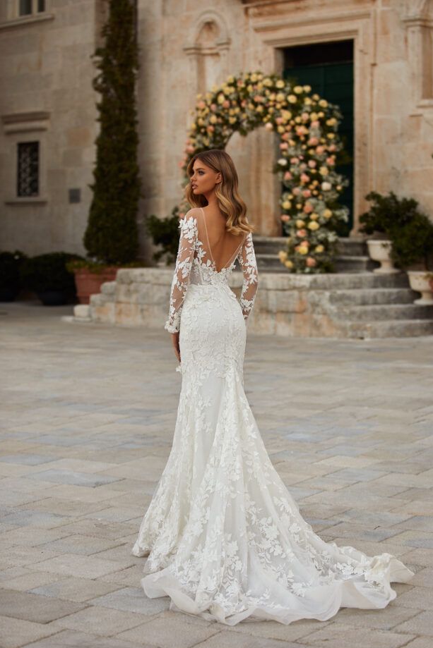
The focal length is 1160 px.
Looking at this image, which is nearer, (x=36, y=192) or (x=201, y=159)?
(x=201, y=159)

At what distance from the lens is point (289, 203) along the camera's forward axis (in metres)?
14.9

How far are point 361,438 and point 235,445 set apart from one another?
10.6 ft

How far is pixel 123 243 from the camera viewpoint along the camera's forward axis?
731 inches

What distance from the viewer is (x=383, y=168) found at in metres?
15.9

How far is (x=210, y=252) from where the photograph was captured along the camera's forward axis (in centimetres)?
489

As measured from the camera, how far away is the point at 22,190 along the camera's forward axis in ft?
72.8

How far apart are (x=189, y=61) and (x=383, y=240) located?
475 cm

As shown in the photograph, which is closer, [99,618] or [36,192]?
[99,618]

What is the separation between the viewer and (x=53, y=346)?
13.7m

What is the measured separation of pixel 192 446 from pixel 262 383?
5558 millimetres

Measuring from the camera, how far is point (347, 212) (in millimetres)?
15090

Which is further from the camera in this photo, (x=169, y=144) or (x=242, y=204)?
(x=169, y=144)

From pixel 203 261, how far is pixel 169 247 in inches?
493

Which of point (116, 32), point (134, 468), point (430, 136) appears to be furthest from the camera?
point (116, 32)

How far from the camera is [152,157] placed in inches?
744

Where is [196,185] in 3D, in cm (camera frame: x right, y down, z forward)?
(-9, -58, 481)

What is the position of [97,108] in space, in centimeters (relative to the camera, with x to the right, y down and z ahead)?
(-199, -358, 1924)

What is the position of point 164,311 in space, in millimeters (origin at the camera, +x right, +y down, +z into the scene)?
(-727, -177, 16080)

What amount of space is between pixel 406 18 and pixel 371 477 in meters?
10.3

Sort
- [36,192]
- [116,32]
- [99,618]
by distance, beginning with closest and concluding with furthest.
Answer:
[99,618] < [116,32] < [36,192]

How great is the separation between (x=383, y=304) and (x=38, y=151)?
9190 mm

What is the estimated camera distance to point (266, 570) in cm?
445
